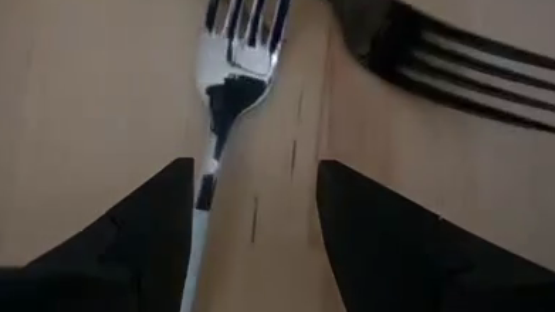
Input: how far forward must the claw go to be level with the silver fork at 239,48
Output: 4.1 centimeters
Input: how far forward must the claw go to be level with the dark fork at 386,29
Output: 4.4 centimeters
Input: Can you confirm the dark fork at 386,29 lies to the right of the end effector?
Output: yes
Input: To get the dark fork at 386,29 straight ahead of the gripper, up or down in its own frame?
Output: up
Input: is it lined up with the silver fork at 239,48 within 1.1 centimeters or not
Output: no
